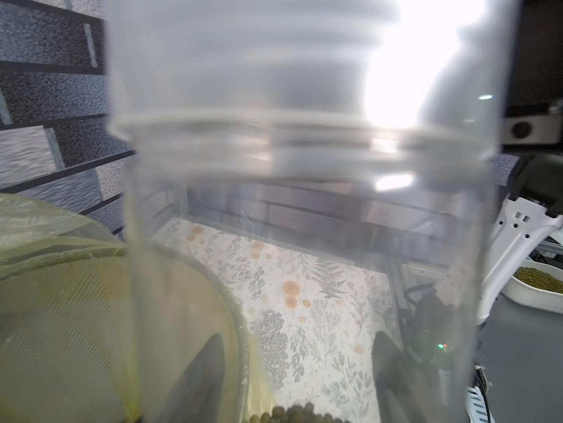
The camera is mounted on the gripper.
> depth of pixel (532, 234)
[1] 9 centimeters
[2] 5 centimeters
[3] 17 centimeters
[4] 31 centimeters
4
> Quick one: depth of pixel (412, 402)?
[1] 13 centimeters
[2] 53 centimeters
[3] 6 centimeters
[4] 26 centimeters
3
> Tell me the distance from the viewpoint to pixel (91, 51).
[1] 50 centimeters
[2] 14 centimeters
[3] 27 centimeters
1
